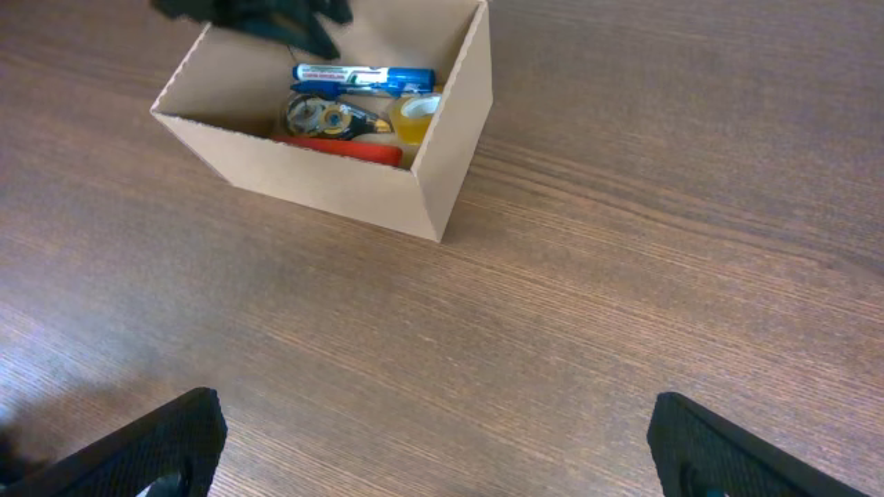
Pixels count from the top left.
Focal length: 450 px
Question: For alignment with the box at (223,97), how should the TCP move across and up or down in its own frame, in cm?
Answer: 16.6 left, 3.4 up

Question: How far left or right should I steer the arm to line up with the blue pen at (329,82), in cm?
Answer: 9.6 left

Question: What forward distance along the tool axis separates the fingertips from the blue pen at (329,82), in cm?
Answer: 33.8

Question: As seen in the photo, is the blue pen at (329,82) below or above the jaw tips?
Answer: above

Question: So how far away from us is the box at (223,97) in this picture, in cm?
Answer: 34.0

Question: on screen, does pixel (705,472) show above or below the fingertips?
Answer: below

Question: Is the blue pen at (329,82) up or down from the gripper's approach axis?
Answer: up

